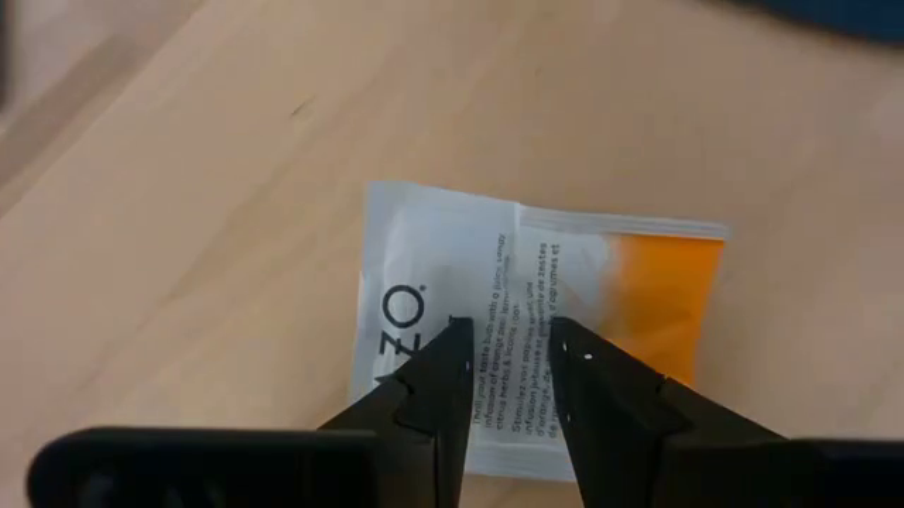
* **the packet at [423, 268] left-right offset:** Left 1.8 cm.
